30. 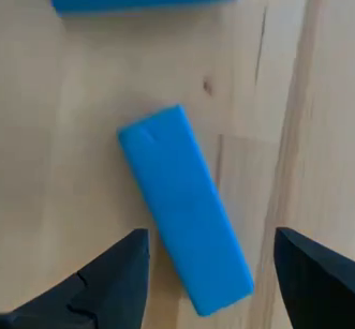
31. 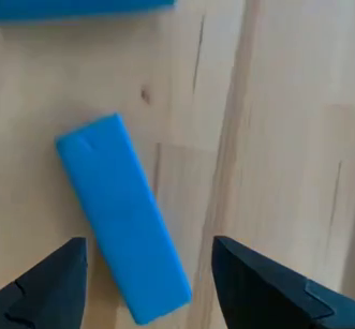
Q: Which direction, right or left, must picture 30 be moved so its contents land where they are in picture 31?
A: left
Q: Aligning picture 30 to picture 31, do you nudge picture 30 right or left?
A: left
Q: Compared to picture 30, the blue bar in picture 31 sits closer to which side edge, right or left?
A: left
